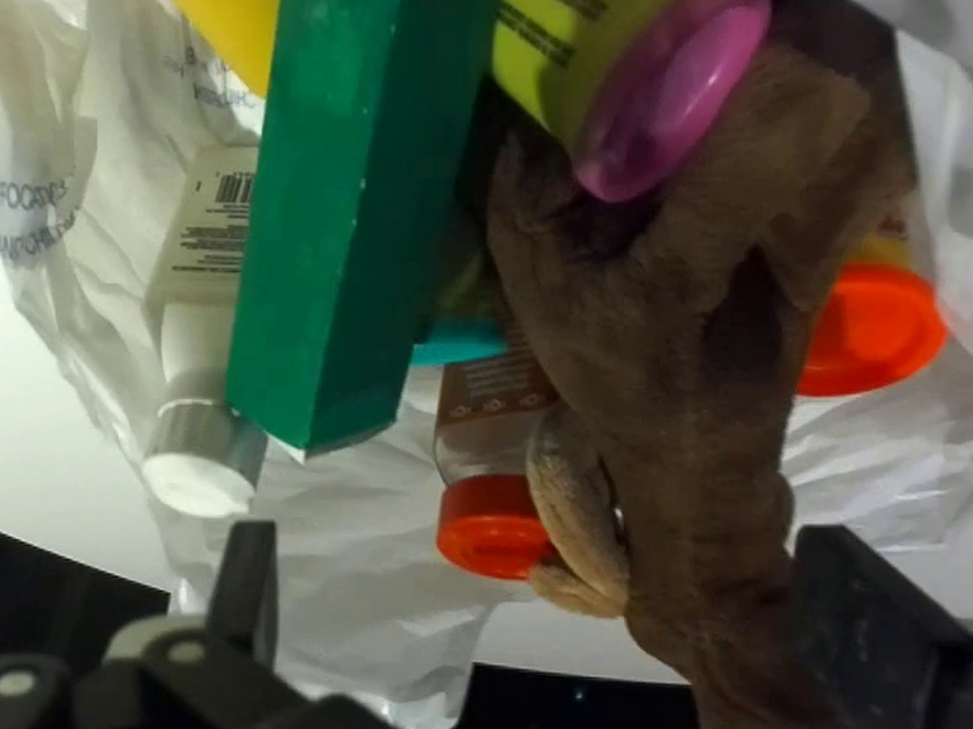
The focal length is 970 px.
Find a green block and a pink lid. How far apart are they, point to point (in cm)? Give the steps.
Green block: pixel (387, 16), depth: about 18.9 cm
Pink lid: pixel (674, 75), depth: about 20.1 cm
Offset in the image plane: about 6.1 cm
Depth offset = 20.1 - 18.9 = 1.2 cm
Total distance = sqrt(offset in the image plane^2 + depth offset^2) = sqrt(6.1^2 + 1.2^2) = 6.2 cm
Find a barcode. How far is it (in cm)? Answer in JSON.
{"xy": [224, 194], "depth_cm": 28.7}
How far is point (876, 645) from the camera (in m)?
0.134
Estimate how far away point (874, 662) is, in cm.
13.4
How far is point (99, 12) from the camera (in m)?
0.238
